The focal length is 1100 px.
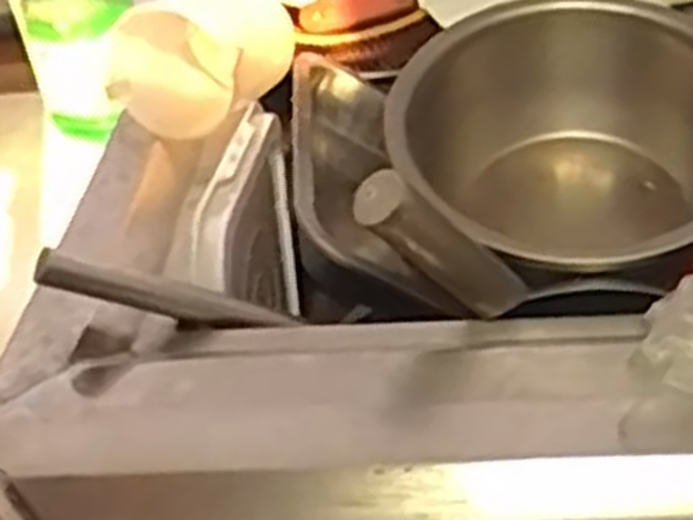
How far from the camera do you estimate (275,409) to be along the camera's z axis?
1.825 feet

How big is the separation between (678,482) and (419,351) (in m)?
0.16

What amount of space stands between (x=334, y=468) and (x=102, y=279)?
182 mm

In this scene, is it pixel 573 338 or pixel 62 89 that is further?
pixel 62 89

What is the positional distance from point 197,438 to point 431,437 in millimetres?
114

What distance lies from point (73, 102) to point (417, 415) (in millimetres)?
1887

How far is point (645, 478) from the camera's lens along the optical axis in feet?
1.66

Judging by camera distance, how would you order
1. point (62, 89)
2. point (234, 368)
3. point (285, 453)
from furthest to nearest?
point (62, 89) > point (234, 368) > point (285, 453)

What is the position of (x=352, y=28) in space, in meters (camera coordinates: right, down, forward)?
(0.006, -0.179, 0.871)

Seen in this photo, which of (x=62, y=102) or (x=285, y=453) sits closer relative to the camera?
(x=285, y=453)

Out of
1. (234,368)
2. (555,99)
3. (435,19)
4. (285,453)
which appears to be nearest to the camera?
(285,453)

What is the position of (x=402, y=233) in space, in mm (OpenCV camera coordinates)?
(28, -13, 557)

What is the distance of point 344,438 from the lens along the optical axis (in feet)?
1.75

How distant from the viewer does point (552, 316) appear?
24.44 inches

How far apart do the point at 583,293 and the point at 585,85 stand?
20.9cm

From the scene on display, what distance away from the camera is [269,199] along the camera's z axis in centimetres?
86.6

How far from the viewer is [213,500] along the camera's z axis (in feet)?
1.73

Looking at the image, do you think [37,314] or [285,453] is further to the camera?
[37,314]

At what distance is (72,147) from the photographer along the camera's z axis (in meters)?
2.35

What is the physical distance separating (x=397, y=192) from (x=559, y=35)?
0.28 m

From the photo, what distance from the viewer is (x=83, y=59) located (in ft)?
7.33

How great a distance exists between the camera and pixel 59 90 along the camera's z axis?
2296mm

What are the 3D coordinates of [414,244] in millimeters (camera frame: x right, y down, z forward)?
(35, -8, 560)
